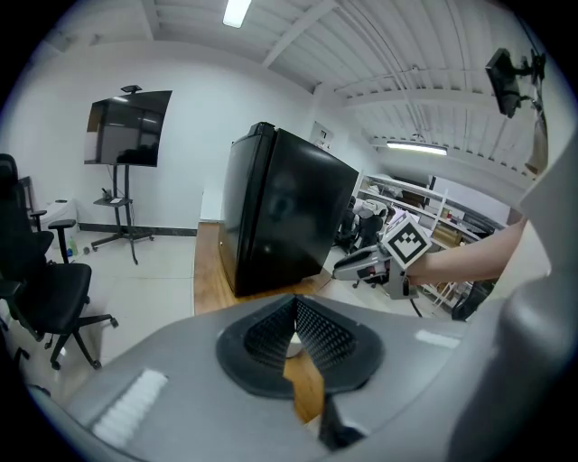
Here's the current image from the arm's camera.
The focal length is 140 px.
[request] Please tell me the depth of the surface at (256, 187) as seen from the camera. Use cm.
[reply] 28.5 cm
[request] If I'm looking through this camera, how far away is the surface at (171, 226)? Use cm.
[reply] 159.6 cm
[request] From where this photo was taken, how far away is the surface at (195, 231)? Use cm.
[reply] 180.2 cm
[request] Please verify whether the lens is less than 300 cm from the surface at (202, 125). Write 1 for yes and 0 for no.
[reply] 1
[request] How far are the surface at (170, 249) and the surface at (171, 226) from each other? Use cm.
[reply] 40.1 cm
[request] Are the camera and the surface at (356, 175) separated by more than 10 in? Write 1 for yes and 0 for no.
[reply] 1
